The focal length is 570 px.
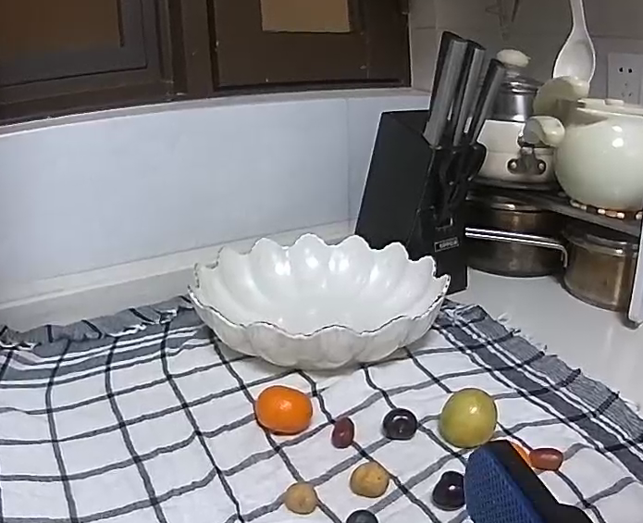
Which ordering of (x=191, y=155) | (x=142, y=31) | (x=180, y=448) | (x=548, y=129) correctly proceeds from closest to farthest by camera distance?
(x=180, y=448) → (x=548, y=129) → (x=191, y=155) → (x=142, y=31)

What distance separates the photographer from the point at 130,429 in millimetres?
462

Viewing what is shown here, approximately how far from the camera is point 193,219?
73.2 centimetres

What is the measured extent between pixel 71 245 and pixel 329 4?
1.799ft

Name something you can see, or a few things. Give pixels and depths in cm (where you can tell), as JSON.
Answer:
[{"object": "bowl", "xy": [318, 312]}, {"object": "green fruit", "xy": [466, 417], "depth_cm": 43.3}]

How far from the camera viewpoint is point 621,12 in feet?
2.377

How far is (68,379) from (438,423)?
0.368 m

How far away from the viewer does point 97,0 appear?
71.7cm

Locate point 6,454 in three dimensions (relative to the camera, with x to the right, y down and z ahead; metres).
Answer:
(-0.265, 0.167, 0.411)

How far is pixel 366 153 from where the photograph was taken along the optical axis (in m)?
0.855

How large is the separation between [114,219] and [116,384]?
0.232 meters

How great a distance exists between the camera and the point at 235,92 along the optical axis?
2.567 feet

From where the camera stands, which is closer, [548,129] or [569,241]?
[548,129]

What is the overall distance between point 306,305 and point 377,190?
18.5cm

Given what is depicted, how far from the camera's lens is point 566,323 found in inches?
26.17

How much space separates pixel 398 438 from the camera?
453 mm

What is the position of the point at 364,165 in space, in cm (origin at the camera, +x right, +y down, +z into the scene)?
(6.7, -14.6, 85.9)

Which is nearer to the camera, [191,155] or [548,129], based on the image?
[548,129]
